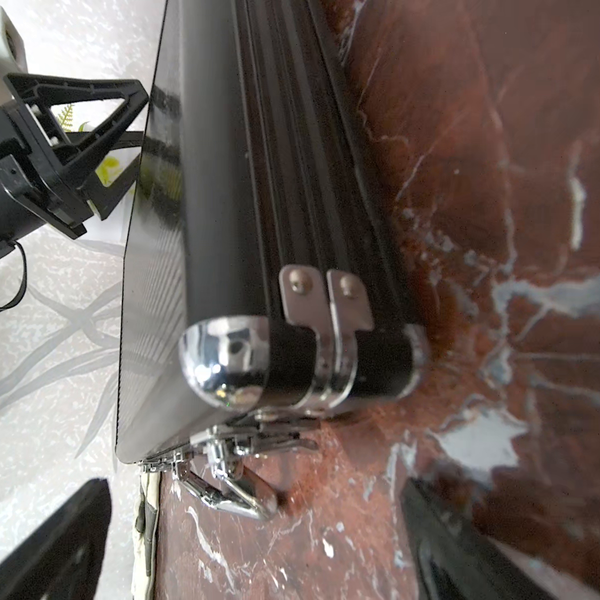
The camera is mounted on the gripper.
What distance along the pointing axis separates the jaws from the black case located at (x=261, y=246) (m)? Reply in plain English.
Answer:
Measured along the approach axis, the fingertips are short of the black case located at (x=261, y=246) by 0.011 m.
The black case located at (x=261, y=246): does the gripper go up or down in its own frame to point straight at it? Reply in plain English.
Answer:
In the gripper frame, the vertical direction toward the black case located at (x=261, y=246) is up.
